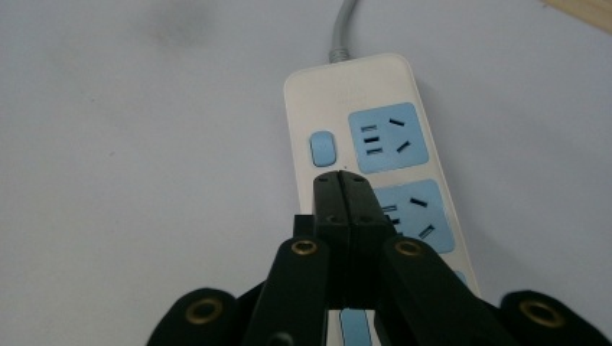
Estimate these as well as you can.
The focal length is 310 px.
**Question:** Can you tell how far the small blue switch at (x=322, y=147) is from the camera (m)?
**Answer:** 0.157 meters

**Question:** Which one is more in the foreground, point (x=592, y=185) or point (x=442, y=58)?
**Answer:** Point (x=592, y=185)

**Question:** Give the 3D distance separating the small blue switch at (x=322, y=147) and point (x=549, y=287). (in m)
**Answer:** 0.132 meters

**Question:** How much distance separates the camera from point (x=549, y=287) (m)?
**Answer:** 0.154 meters

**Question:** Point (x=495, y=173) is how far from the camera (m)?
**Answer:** 0.174 meters

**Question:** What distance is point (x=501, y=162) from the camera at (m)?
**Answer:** 0.175 meters

